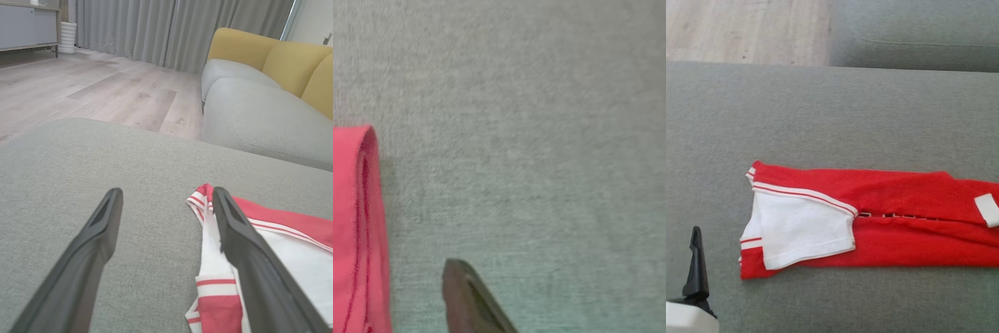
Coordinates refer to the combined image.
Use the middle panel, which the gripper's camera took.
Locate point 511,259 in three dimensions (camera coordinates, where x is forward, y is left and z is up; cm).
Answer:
(14.3, -0.4, -2.9)

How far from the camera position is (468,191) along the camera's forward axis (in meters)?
0.154

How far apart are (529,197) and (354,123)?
69 mm

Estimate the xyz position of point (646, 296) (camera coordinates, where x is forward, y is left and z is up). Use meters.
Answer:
(0.146, -0.043, -0.039)

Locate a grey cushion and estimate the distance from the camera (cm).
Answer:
[533, 64], 19.2 cm

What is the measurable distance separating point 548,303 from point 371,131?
0.077 metres

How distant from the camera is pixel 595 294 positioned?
0.468ft

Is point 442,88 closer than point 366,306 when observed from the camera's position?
No

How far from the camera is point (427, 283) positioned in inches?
5.26

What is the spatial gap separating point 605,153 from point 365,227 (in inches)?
3.52

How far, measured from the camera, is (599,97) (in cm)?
18.7

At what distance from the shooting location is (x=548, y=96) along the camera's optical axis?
0.183 meters

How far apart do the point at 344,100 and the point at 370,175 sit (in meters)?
0.045

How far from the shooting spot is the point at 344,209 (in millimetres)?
121

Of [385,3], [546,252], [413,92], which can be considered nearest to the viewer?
[546,252]

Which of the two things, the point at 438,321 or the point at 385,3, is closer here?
the point at 438,321

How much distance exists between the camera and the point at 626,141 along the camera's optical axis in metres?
0.177

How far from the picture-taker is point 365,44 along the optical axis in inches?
7.33
